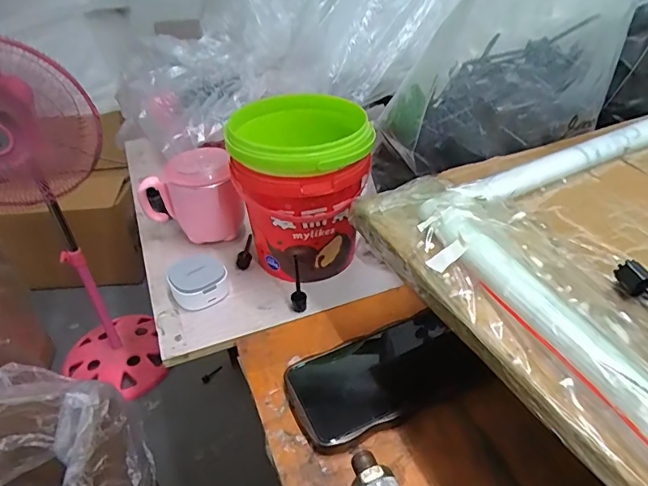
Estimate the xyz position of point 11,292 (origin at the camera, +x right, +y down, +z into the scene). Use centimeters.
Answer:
(-76.1, 11.9, 115.2)

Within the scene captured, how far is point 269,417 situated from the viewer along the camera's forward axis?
1.194 ft

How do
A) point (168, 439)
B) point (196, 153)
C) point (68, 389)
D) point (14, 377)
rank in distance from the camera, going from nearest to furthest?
point (196, 153), point (68, 389), point (14, 377), point (168, 439)

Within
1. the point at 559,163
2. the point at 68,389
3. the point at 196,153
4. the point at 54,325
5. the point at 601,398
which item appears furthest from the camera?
the point at 54,325

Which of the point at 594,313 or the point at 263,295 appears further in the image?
the point at 263,295

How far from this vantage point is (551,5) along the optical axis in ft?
1.69

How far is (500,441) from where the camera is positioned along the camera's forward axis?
33.6 cm

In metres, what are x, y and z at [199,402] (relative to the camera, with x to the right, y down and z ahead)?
(-0.317, 0.406, 1.205)

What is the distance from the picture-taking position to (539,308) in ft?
0.80

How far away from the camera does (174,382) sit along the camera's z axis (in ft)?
4.08

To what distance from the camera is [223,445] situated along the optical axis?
1.11 metres

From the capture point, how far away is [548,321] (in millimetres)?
236

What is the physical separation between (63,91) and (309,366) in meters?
0.79

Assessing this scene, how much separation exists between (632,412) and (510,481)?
6.06 inches

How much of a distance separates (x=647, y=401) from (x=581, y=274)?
9.7 cm

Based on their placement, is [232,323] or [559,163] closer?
[559,163]

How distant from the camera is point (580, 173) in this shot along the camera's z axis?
359mm

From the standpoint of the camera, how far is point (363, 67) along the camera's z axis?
530 millimetres

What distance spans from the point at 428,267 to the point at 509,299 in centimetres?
5.3

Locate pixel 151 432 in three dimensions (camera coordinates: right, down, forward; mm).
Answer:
(-422, 464, 1154)

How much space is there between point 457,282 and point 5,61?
0.88 m

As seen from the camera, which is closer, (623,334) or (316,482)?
(623,334)

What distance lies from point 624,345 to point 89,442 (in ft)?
2.07
